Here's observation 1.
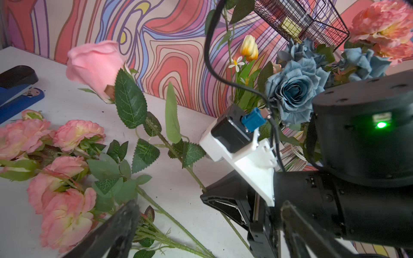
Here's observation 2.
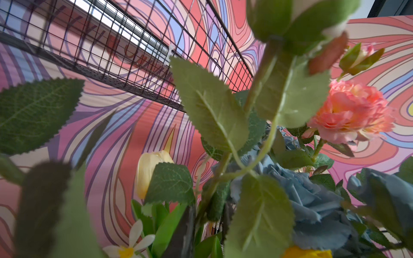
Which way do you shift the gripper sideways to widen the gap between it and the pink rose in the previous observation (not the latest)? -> right
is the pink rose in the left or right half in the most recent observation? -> right
